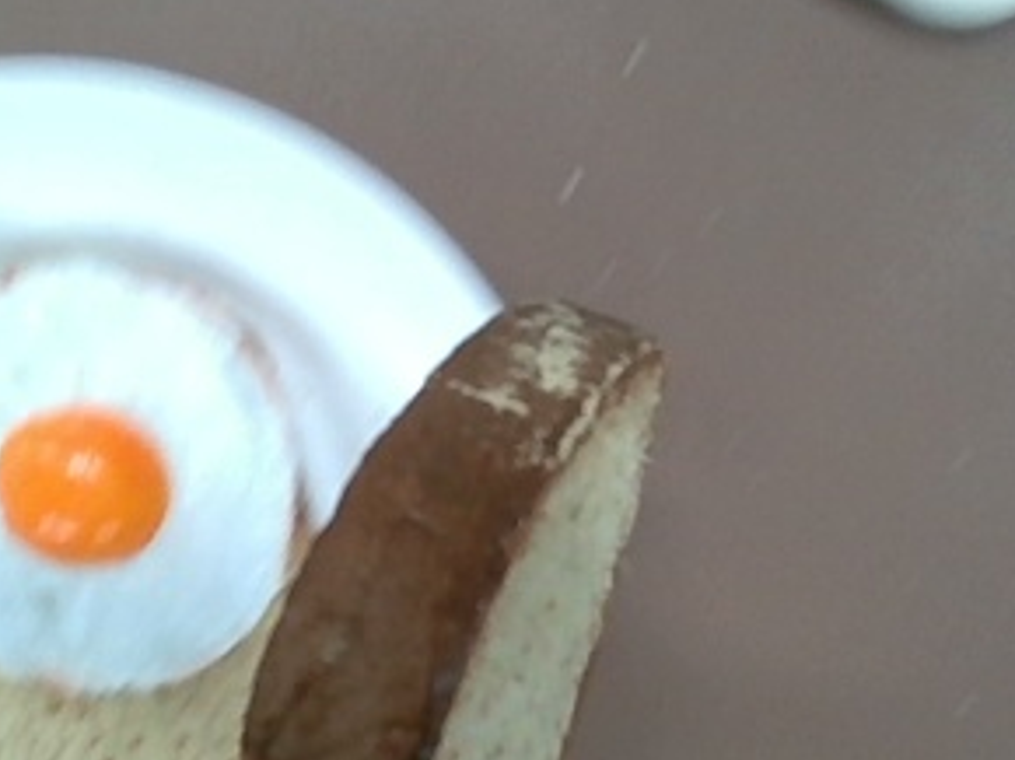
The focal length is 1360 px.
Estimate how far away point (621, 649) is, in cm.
35.2
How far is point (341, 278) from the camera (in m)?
0.297
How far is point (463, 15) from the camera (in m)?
0.312
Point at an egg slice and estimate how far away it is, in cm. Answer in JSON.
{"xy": [82, 481], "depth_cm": 28.5}
